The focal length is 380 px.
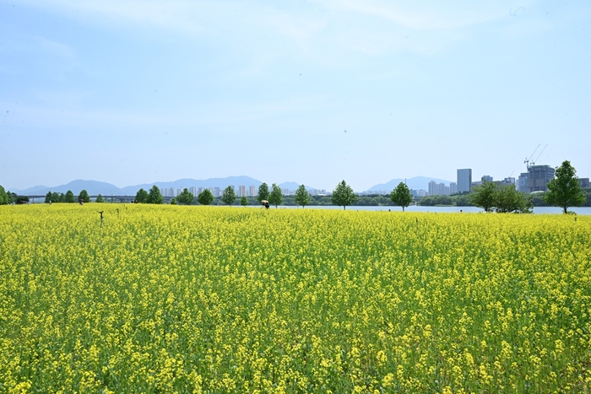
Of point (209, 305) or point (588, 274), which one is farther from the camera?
point (588, 274)

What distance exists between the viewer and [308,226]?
2536 cm

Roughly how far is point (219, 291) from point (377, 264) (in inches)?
242

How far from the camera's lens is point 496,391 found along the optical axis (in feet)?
21.3

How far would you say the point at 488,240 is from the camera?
754 inches

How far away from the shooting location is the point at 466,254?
16.8 m

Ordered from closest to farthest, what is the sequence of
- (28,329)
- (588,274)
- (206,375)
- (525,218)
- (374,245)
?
(206,375) → (28,329) → (588,274) → (374,245) → (525,218)

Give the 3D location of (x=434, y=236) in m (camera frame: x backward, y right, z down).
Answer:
(-20.77, 7.55, 2.16)

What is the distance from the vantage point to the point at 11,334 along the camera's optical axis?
344 inches

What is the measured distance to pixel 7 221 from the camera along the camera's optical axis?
93.6 feet

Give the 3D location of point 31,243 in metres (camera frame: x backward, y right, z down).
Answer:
(-18.91, -13.06, 2.30)

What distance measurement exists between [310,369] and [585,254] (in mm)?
14622

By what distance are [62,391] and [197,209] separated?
38.4m

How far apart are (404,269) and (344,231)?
8.38 metres

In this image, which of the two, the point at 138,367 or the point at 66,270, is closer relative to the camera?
the point at 138,367

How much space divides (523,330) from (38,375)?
986cm

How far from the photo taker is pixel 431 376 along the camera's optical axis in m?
6.88

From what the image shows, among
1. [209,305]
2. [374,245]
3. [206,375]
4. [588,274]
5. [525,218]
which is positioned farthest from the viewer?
[525,218]

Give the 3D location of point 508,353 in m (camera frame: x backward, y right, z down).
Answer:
(-7.31, 4.08, 2.99)

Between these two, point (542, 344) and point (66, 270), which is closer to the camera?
point (542, 344)

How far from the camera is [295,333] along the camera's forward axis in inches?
343

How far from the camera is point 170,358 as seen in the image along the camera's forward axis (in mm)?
7172

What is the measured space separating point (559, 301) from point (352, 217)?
833 inches
